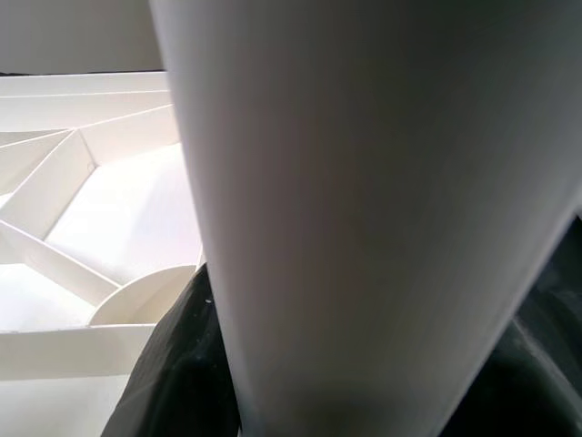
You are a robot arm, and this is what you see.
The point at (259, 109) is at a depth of 4.7 cm.
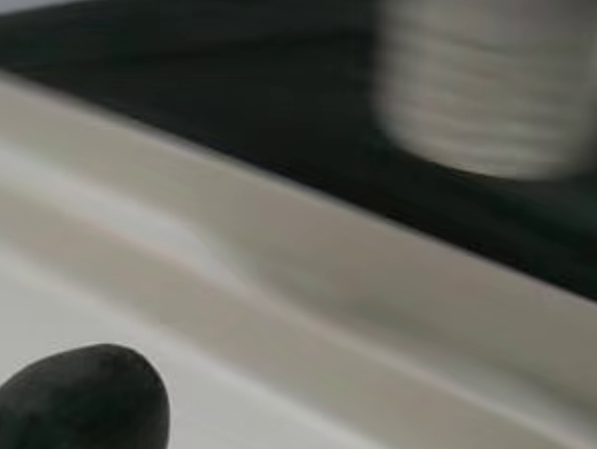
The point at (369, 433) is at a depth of 20.2 cm.
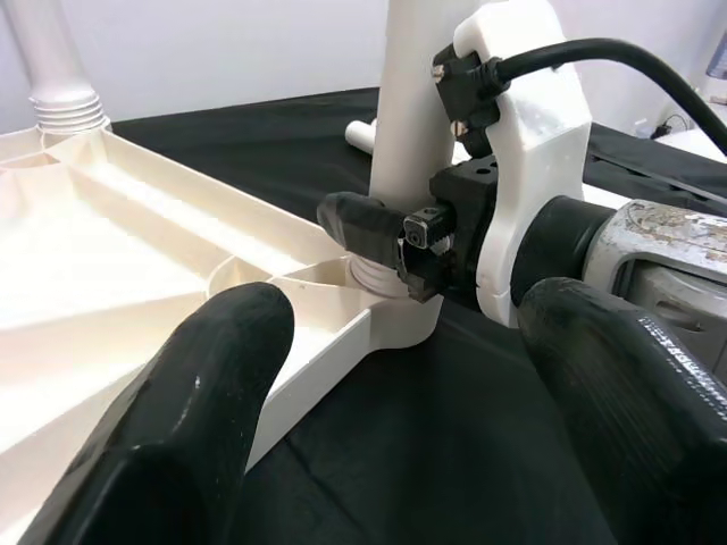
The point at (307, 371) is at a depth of 19.2 cm.
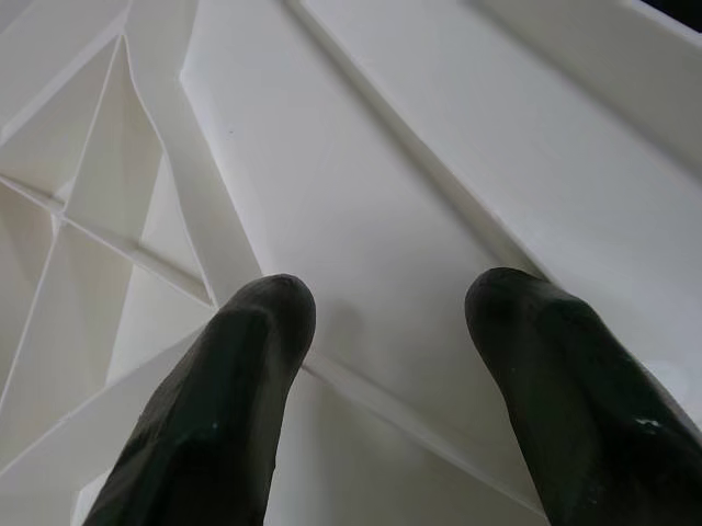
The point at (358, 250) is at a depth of 13.5 cm.
